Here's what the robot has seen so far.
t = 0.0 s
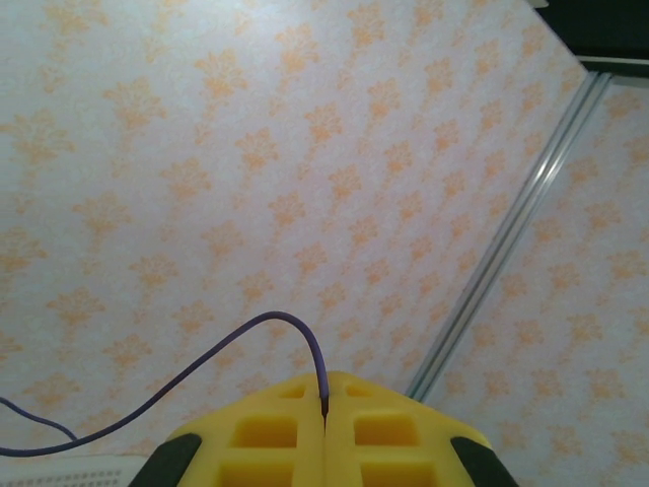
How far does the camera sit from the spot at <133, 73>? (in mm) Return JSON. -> {"answer_mm": 390}
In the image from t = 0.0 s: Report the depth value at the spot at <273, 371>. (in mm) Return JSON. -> {"answer_mm": 672}
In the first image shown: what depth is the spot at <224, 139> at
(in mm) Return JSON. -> {"answer_mm": 462}
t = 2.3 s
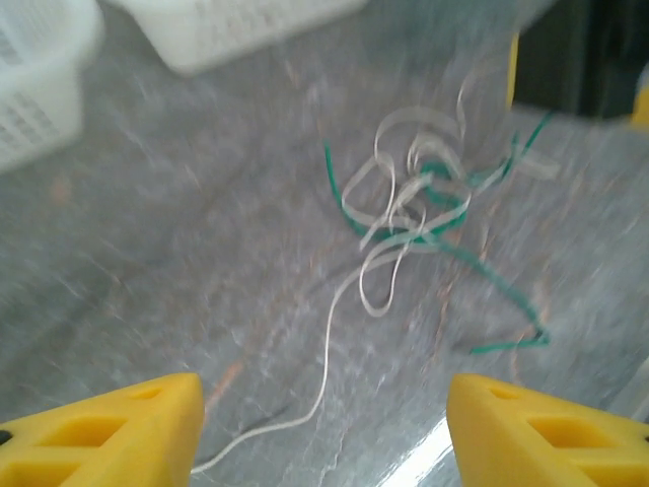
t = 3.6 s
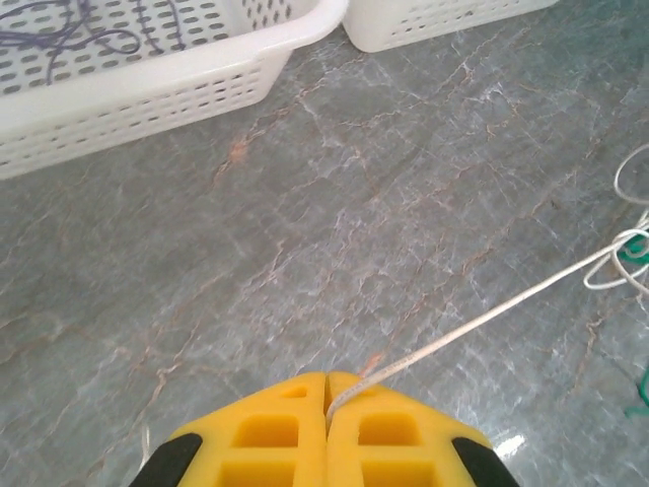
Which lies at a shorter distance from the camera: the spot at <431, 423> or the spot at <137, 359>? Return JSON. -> {"answer": "spot at <431, 423>"}
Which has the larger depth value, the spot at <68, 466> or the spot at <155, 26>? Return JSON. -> {"answer": "spot at <155, 26>"}
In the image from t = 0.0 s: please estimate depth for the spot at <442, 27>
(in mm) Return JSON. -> {"answer_mm": 535}
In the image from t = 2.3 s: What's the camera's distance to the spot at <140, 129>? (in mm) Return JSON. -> {"answer_mm": 291}
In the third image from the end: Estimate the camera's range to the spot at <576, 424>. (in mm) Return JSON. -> {"answer_mm": 666}
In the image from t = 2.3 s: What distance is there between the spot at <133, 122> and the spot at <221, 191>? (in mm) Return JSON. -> {"answer_mm": 84}
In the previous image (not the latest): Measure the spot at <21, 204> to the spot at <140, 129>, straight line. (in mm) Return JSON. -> {"answer_mm": 92}
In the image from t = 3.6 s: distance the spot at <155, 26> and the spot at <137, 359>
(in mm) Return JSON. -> {"answer_mm": 230}
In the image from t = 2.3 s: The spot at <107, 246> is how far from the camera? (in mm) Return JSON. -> {"answer_mm": 262}
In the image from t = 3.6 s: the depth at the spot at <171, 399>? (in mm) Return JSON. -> {"answer_mm": 233}
